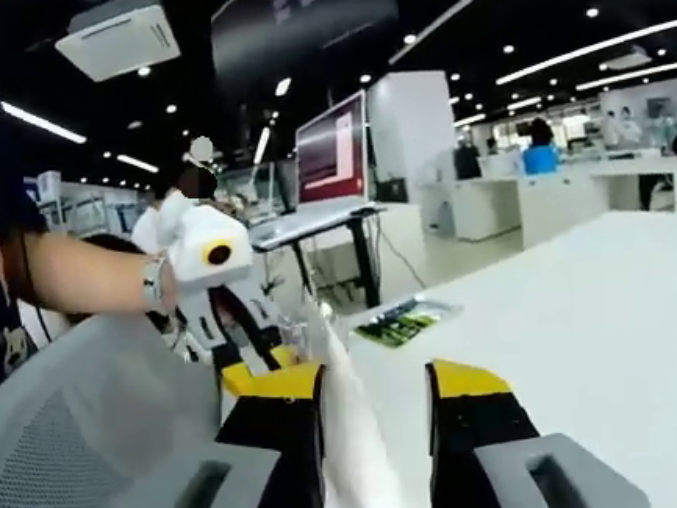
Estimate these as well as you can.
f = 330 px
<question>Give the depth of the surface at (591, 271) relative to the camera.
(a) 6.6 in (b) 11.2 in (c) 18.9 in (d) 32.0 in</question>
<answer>(c)</answer>
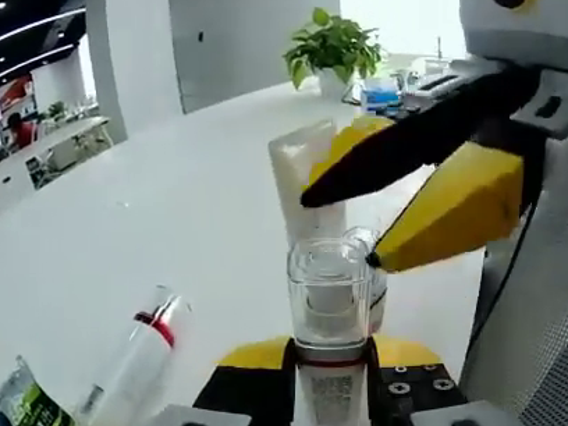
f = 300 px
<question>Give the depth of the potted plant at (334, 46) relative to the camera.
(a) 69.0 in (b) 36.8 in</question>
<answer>(b)</answer>
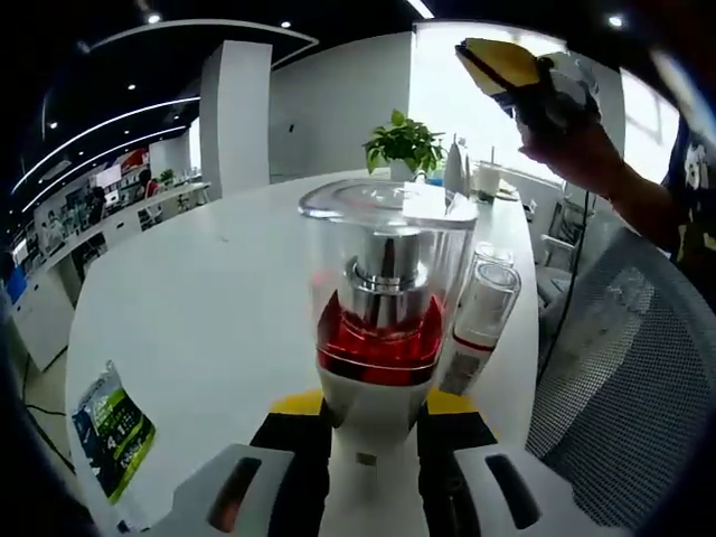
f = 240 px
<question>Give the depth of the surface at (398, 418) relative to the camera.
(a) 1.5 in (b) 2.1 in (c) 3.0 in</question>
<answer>(c)</answer>
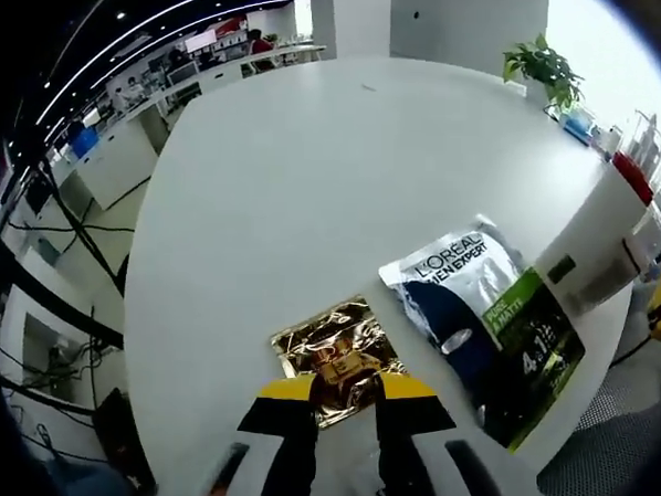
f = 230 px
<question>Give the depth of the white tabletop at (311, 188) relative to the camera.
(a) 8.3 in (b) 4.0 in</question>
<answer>(a)</answer>
